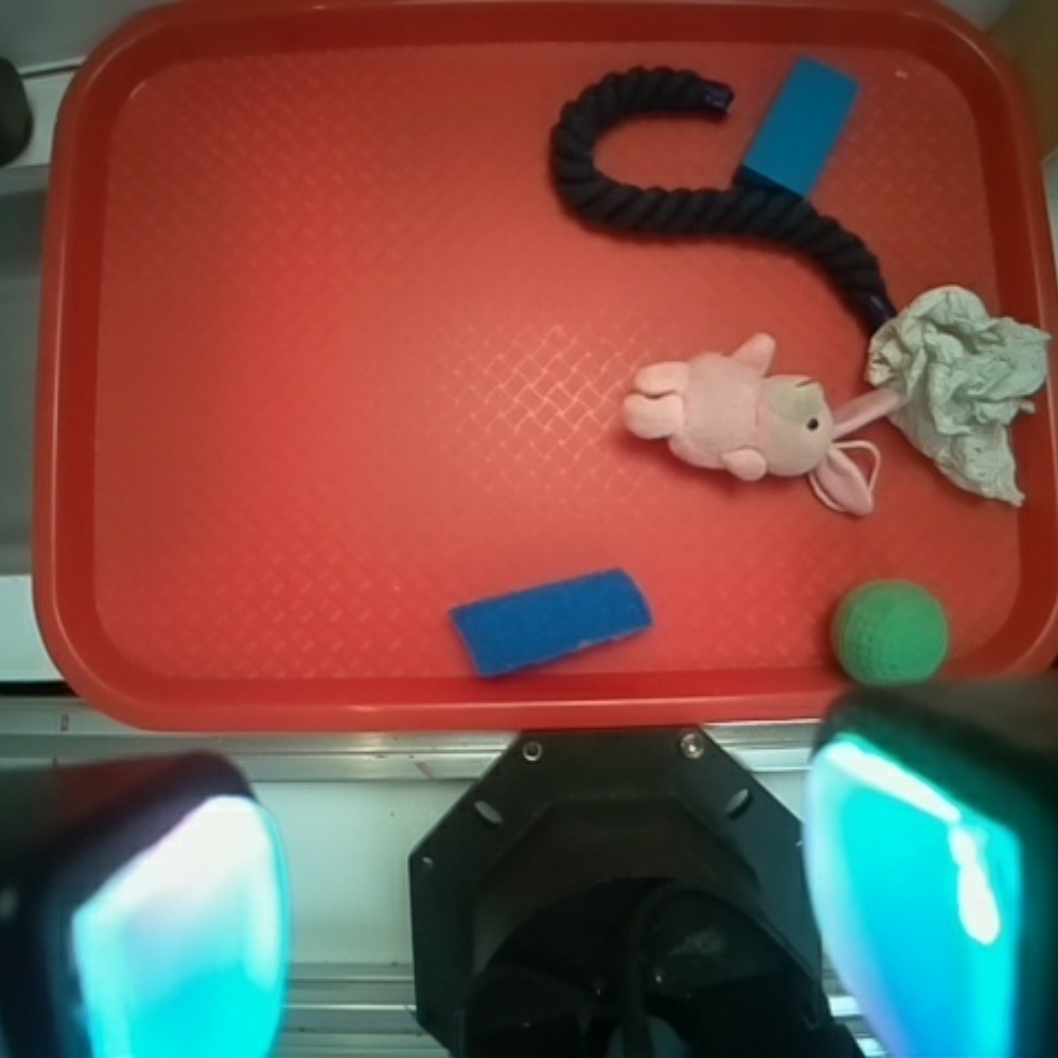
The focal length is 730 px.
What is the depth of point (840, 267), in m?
0.285
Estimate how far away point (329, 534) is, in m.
0.282
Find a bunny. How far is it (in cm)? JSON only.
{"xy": [732, 415], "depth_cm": 26.2}
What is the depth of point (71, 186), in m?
0.280
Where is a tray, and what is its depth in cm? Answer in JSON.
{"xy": [325, 397], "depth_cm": 28.5}
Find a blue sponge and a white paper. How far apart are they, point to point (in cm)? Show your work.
Blue sponge: at (801, 122), depth ≈ 28.8 cm
White paper: at (964, 380), depth ≈ 26.5 cm
Difference in the image plane ≈ 12.3 cm
Depth difference = 28.8 - 26.5 = 2.3 cm
Distance = √(difference in the image plane² + depth difference²) = √(12.3² + 2.3²) = 12.5 cm
